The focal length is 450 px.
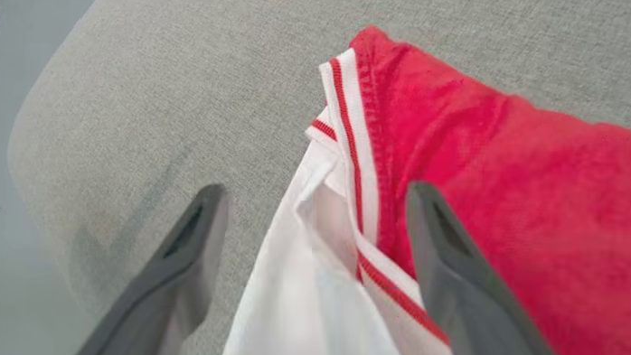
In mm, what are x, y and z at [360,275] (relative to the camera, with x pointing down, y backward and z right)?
(30, -138, 14)

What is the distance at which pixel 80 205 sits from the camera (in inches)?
11.88

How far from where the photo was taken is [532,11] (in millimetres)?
187

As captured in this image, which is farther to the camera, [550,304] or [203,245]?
[550,304]

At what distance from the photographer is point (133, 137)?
29.7 cm

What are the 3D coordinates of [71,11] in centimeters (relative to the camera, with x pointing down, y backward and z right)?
(-54.2, -140.7, -79.5)

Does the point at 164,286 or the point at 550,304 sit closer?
the point at 164,286

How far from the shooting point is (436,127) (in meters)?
0.160

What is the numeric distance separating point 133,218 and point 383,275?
7.38 inches

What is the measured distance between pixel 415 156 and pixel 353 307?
5.7cm

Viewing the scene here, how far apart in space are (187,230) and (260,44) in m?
0.197

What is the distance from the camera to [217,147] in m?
0.249

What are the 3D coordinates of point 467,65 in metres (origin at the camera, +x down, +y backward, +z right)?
(-0.048, -0.190, 0.065)

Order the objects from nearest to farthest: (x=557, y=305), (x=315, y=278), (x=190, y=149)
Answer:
(x=557, y=305) → (x=315, y=278) → (x=190, y=149)

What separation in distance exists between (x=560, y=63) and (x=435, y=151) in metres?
0.064

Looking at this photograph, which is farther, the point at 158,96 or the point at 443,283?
the point at 158,96

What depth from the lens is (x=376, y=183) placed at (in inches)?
5.91

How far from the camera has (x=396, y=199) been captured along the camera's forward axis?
153 millimetres

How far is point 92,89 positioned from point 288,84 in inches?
8.10

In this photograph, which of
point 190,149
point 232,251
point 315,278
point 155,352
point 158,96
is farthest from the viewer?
point 158,96

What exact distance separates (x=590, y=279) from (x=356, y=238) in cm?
6.3

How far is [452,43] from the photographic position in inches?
7.81

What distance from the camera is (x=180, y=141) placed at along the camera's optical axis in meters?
0.268
